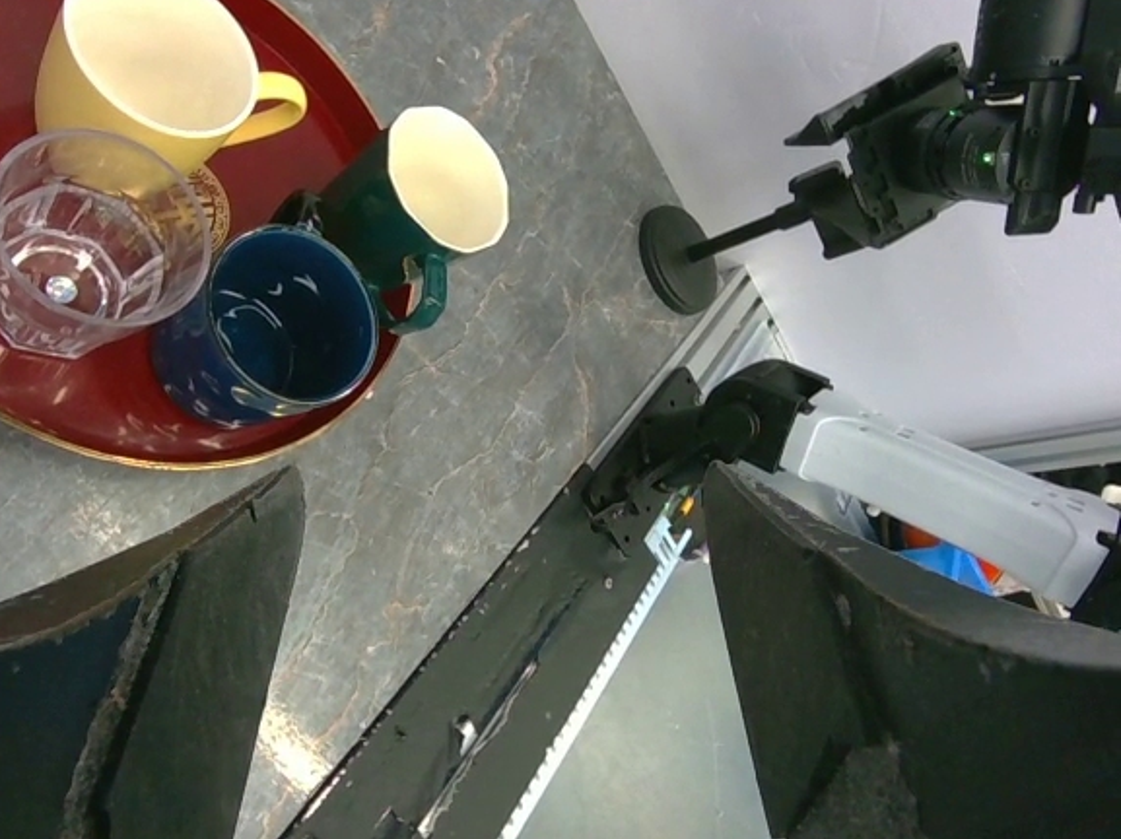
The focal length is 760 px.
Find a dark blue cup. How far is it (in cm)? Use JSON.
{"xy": [276, 338], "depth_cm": 43.2}
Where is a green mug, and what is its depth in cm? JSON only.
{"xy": [418, 202], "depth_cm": 40.1}
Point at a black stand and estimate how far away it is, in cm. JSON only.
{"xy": [679, 257], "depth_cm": 74.9}
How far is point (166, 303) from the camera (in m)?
0.320
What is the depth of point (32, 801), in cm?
6.7
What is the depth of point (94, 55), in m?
0.308
